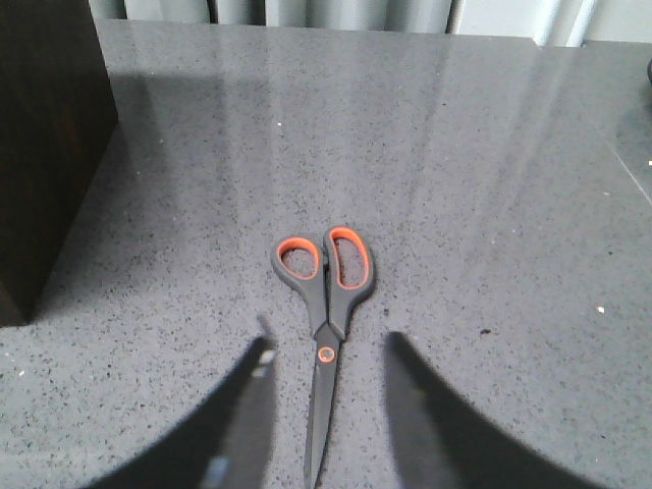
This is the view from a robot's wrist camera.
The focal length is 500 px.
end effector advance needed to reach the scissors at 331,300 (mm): 210
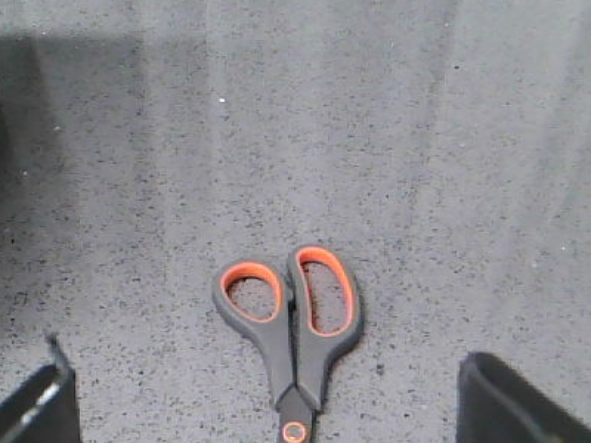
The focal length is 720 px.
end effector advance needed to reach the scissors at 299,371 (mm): 194
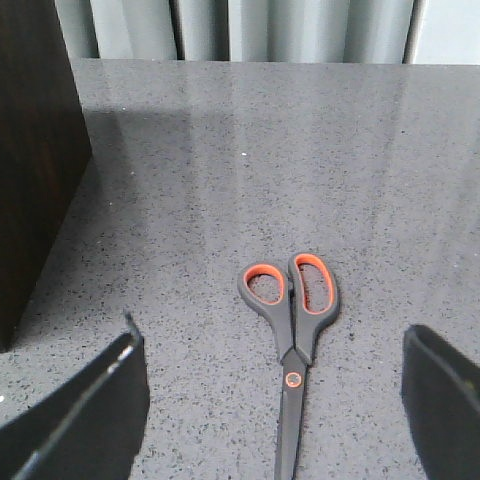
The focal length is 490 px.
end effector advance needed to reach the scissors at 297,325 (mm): 203
